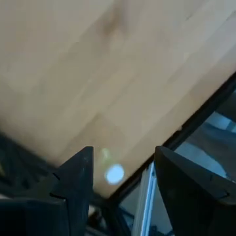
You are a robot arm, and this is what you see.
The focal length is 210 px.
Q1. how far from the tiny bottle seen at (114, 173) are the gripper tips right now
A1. 11.2 inches.

